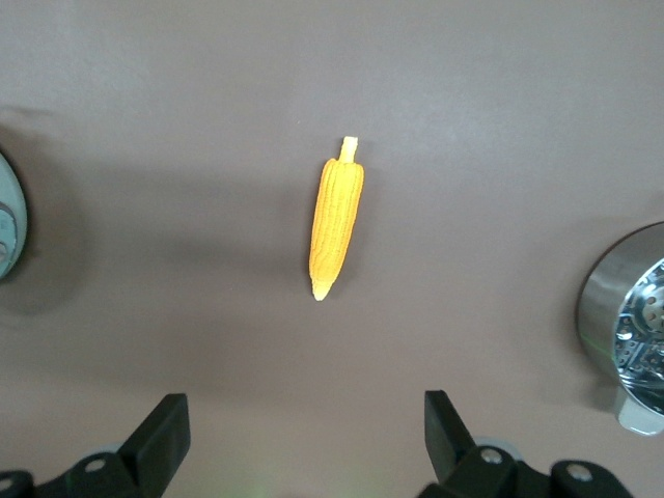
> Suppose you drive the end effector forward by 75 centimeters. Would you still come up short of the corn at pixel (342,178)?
No.
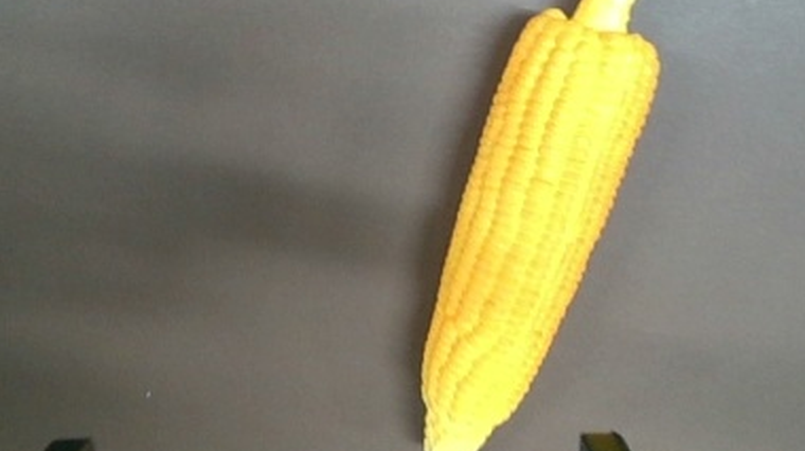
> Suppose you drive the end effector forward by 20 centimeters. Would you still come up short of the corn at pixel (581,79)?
No.
